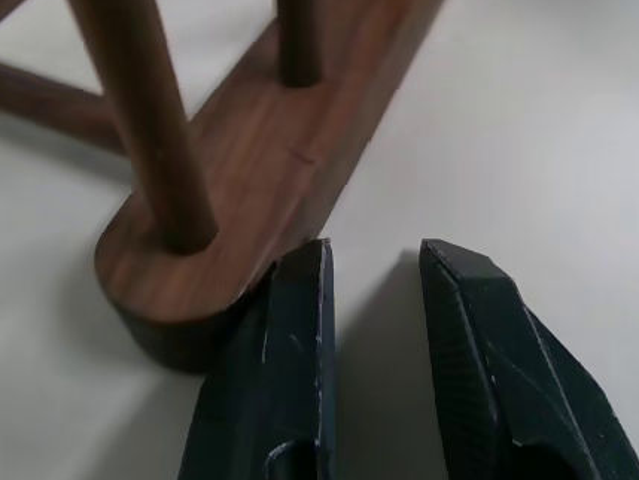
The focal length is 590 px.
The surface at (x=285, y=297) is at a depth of 3.0 inches.
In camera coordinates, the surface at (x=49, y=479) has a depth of 3.6 inches.
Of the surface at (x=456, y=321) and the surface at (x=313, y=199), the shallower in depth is the surface at (x=456, y=321).
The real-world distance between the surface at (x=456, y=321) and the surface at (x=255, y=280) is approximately 1.2 inches.
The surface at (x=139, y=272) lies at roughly 3.4 inches from the camera.
